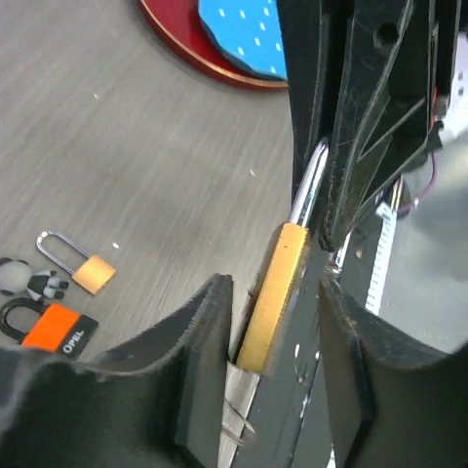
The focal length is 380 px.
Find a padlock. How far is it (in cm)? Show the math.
Location: (94, 273)
Edges: (42, 233), (105, 283)
Apparent size = sqrt((105 - 42)**2 + (283 - 233)**2) = 80 px
Real size ~ 7.6 cm
Distance = focal length * real size / apparent size = 380 * 7.6 / 80 = 36.1 cm
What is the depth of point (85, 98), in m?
0.412
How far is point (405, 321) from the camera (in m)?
0.517
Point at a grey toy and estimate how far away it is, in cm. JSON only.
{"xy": [12, 278], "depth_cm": 31.5}
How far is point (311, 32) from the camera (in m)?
0.143
